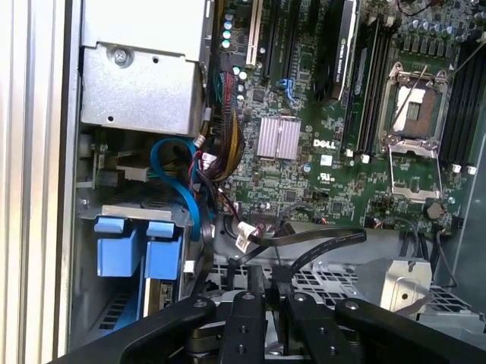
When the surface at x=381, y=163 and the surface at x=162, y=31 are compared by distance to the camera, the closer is the surface at x=162, y=31.
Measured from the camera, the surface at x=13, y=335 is 7.6 inches away.
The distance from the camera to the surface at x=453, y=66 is 13.3 inches.
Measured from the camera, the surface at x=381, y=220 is 14.1 inches away.
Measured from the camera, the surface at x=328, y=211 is 13.9 inches away.
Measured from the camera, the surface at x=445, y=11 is 12.9 inches away.
